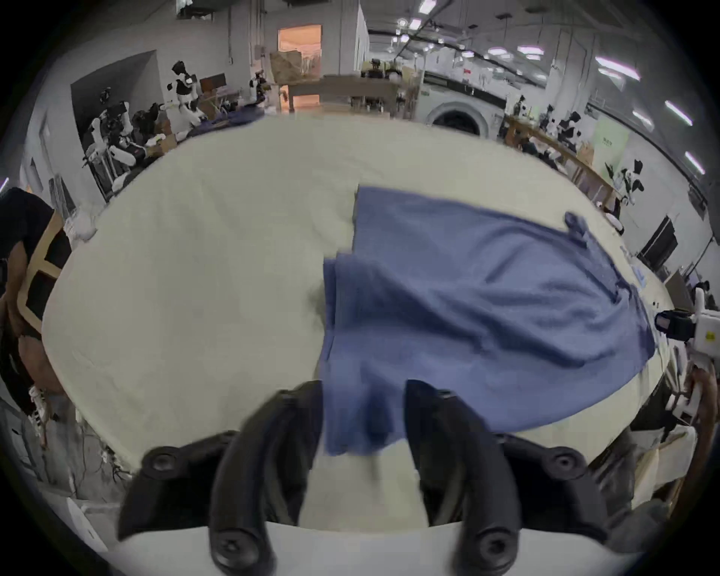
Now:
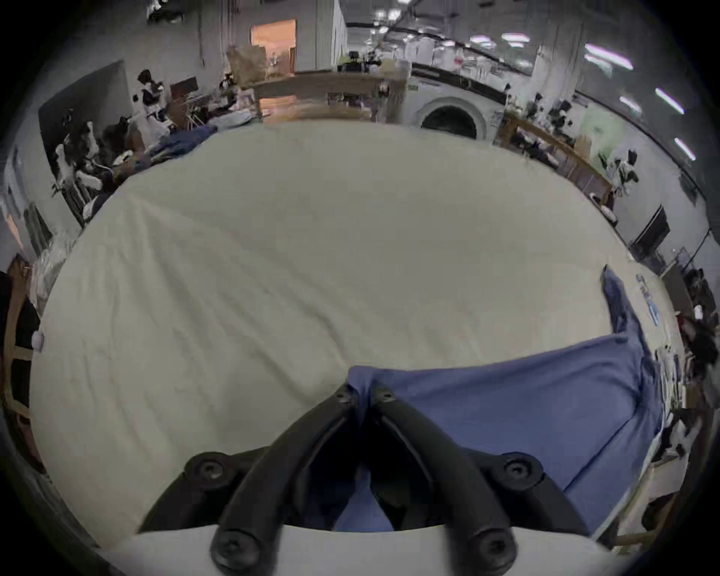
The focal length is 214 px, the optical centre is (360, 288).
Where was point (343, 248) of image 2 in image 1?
[367, 165]
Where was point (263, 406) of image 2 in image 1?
[321, 205]
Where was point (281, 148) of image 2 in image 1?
[323, 127]
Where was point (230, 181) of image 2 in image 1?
[291, 139]
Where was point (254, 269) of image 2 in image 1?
[317, 167]
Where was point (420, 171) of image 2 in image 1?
[418, 144]
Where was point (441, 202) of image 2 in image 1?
[429, 157]
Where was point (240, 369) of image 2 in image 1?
[309, 194]
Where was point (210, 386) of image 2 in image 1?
[288, 200]
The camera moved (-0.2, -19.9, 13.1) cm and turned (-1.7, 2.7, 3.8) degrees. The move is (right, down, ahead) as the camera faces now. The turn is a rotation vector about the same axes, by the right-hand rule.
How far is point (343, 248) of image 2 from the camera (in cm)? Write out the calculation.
Same point in image 1: (367, 165)
Lens distortion: too large to triangulate
Depth by eye ≈ 21.9 cm
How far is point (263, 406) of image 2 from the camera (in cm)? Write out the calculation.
Same point in image 1: (321, 205)
Lens distortion: too large to triangulate
Depth by eye ≈ 12.9 cm
